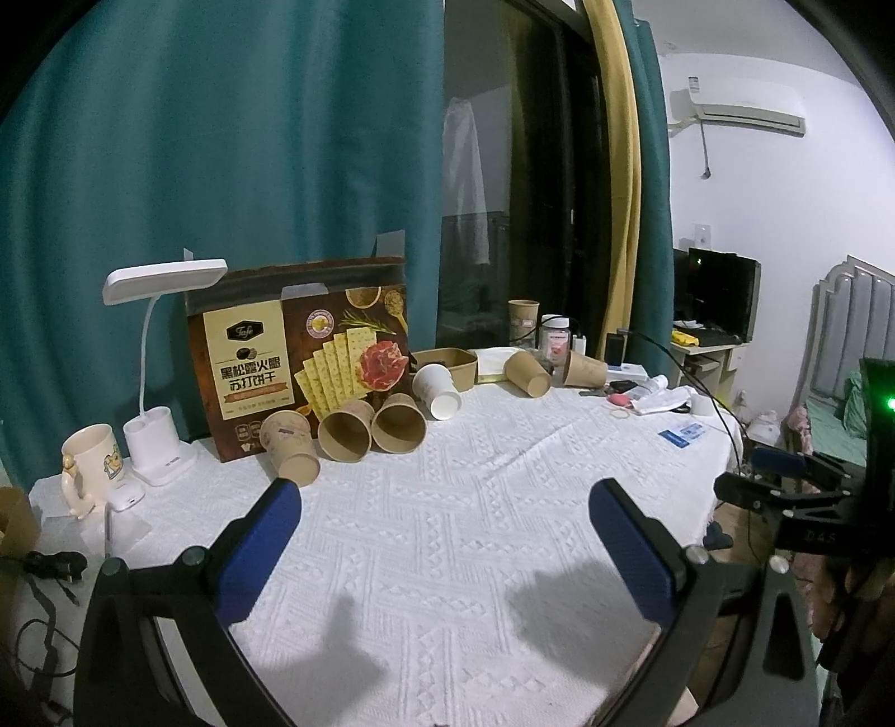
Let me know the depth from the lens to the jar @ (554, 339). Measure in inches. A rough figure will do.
The camera is 30 in from the jar @ (554, 339).
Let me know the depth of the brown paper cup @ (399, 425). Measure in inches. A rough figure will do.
The camera is 20 in from the brown paper cup @ (399, 425).
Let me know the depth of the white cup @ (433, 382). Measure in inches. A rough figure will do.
The camera is 22 in from the white cup @ (433, 382).
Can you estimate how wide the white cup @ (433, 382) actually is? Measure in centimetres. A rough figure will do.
Close to 6 cm.
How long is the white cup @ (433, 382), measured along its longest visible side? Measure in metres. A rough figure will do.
That's around 0.10 m.
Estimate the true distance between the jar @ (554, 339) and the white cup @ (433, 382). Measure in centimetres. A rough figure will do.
My estimate is 35 cm.
